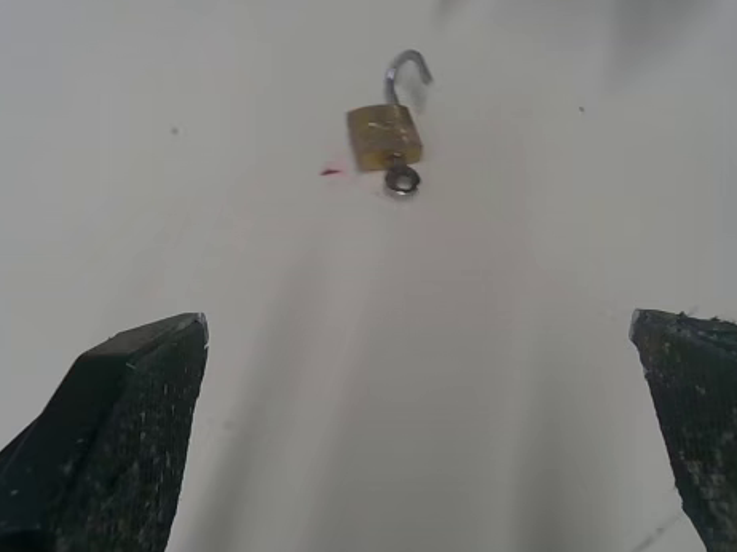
camera proximity the point at column 338, row 487 vs the point at column 334, row 300: the point at column 338, row 487
distance camera to the point at column 382, row 383: 19cm
the point at column 27, row 453 range from camera: 6cm
measured depth of the point at column 297, row 209: 22cm
distance camera to the point at column 445, row 102: 24cm
